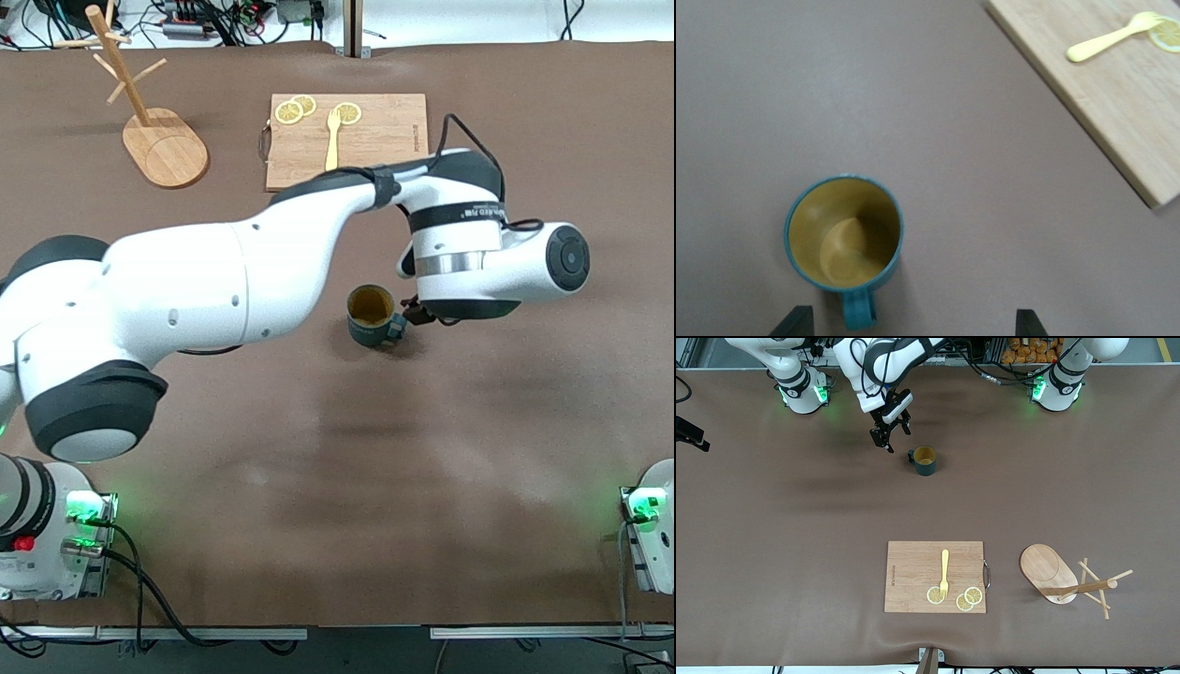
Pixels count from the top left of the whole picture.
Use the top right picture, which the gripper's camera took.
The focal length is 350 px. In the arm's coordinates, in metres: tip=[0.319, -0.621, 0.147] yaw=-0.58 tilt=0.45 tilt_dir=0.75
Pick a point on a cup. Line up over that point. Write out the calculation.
Cup: at (841, 248)
Going straight down, the gripper lands at: (907, 326)
Gap right in the picture ≈ -0.063 m
Gap up in the picture ≈ 0.070 m
Picture right, in the arm's axes = (cos(yaw), sin(yaw)) = (cos(-0.58), sin(-0.58)) = (0.836, -0.548)
Picture up, in the arm's axes = (-sin(yaw), cos(yaw)) = (0.548, 0.836)
Move = gap right × picture right + gap up × picture up = -0.063 × (0.836, -0.548) + 0.070 × (0.548, 0.836) = (-0.014, 0.093) m
Goal = tip + move = (0.319, -0.621) + (-0.014, 0.093) = (0.305, -0.528) m
Length of the move = √((-0.014)² + 0.093²) = 0.094 m
Lined up before moving (within 0.02 m)? 0.094 ≥ 0.02, so no
